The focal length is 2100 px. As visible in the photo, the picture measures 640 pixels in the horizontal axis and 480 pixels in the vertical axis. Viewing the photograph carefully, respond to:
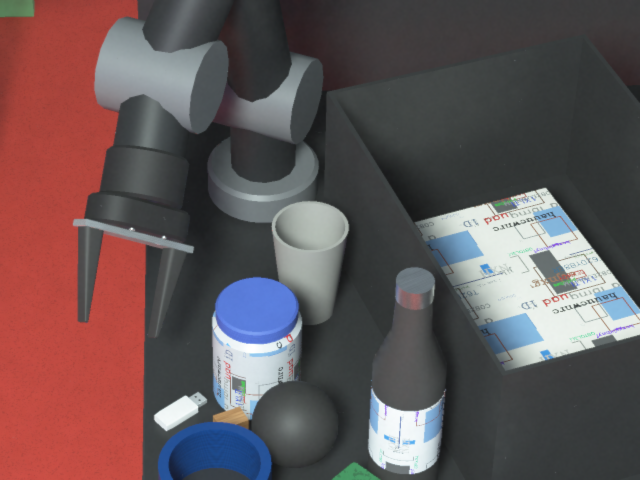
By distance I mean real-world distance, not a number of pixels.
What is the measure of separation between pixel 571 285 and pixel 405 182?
21.3cm

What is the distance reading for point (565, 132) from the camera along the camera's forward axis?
80.36 inches

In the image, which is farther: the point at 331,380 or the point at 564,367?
the point at 331,380

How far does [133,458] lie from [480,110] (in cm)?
121.6

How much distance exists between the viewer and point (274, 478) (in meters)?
1.78

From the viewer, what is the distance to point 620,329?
6.011ft

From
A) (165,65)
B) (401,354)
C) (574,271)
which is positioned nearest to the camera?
(401,354)

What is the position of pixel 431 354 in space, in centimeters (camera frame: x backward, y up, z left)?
(-166.2, -9.1, -8.8)

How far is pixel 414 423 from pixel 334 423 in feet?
0.31

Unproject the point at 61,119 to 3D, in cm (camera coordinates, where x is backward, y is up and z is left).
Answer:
(-360.5, 20.7, 44.4)

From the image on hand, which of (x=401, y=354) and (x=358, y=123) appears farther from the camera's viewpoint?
(x=358, y=123)

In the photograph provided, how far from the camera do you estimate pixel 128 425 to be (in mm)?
3080

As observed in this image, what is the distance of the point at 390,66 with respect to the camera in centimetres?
227.4

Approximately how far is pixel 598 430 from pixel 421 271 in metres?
0.22

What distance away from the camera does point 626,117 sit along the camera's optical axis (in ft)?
6.29

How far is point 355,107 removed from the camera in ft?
6.29

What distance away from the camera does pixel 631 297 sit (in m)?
1.95
